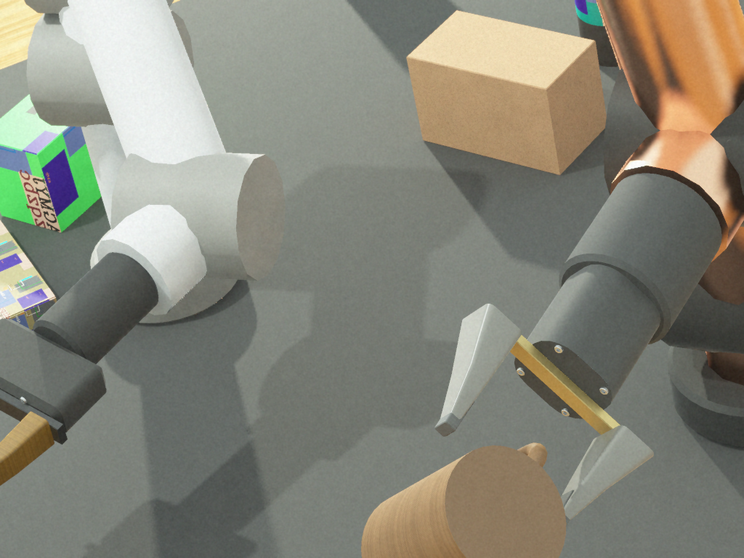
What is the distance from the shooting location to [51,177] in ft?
6.746

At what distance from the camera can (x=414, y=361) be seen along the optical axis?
187.2cm

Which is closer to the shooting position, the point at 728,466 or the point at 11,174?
the point at 728,466

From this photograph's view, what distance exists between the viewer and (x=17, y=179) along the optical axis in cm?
207.2

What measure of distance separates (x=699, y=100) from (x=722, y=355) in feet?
1.002

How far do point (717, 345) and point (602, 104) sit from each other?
1.274 feet

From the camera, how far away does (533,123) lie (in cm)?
200.6

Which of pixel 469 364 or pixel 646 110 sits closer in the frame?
pixel 469 364

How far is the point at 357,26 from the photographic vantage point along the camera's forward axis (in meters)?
2.254

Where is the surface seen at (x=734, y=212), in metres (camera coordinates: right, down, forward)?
(0.207, -0.038, 1.476)

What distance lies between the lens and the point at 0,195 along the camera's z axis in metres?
2.100

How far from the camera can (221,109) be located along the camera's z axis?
218.7 cm

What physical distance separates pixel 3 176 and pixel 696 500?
2.213 feet

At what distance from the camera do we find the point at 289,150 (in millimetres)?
2118

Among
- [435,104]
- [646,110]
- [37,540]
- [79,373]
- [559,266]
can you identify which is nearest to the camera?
[646,110]

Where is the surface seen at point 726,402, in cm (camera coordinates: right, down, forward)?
(23.7, 8.2, 172.3)

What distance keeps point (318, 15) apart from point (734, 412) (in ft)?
2.328
